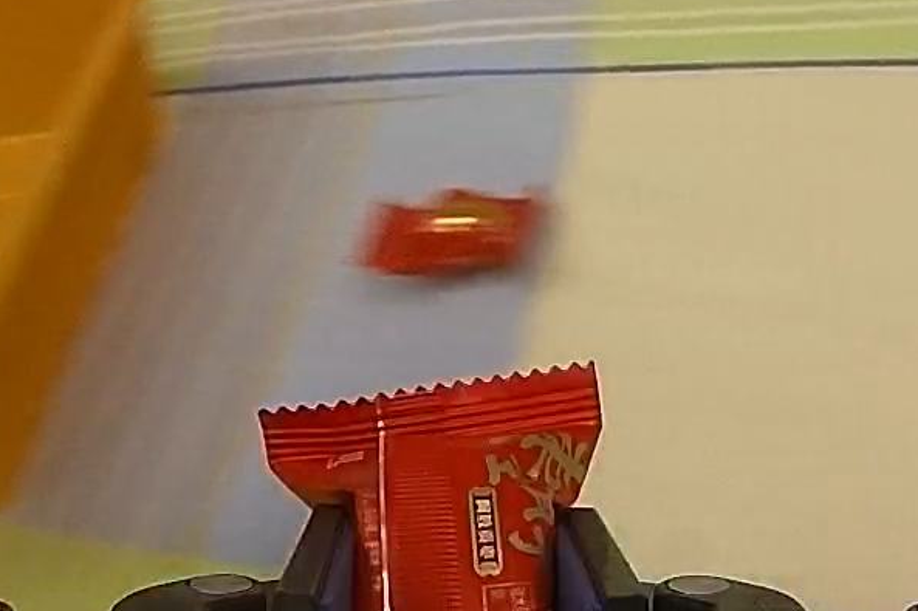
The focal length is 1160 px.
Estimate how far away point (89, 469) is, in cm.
31.8
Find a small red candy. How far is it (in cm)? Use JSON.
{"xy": [469, 231], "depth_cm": 31.1}
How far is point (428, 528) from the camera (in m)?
0.139
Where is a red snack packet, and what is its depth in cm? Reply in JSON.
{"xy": [460, 475], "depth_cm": 14.6}
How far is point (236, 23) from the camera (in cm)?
43.7
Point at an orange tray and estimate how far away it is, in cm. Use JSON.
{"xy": [22, 64], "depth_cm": 40.8}
